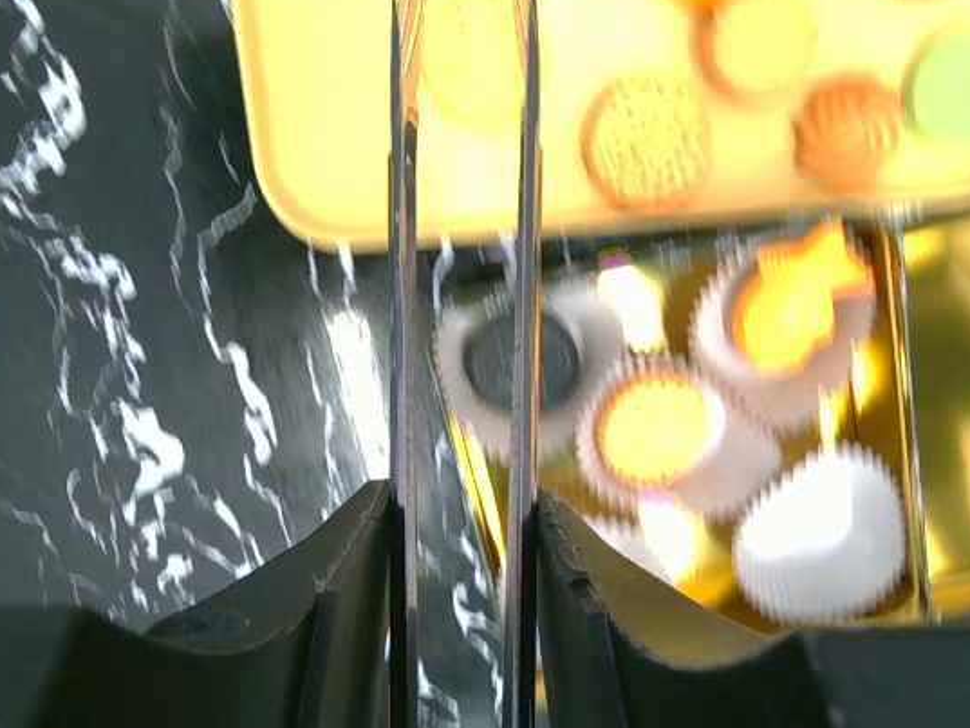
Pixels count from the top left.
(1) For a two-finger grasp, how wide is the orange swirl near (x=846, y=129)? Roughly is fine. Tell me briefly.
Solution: 4 cm or so.
